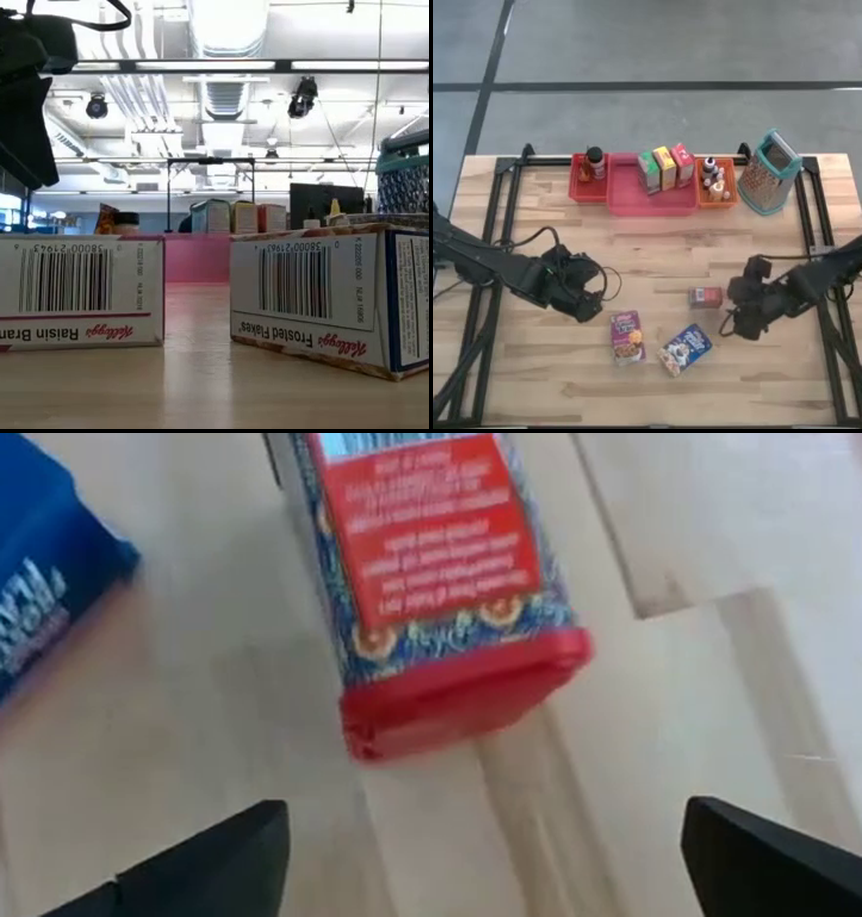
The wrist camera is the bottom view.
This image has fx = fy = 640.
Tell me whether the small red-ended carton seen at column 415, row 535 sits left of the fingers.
yes
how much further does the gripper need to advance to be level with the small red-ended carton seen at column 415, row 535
1.8 cm
